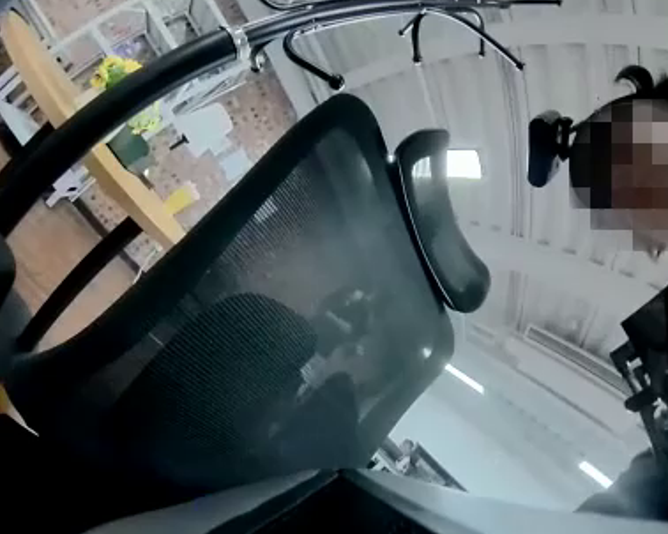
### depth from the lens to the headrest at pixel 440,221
43 cm

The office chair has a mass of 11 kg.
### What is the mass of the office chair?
11 kg

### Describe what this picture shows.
A tilted view of a black office chair in a bright indoor room, with a person whose face is pixelated at the right and yellow flowers near a wooden edge at the upper left.

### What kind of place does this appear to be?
It looks like an indoor workspace with a white ceiling and strip lights.

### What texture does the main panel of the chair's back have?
A fine, see-through mesh

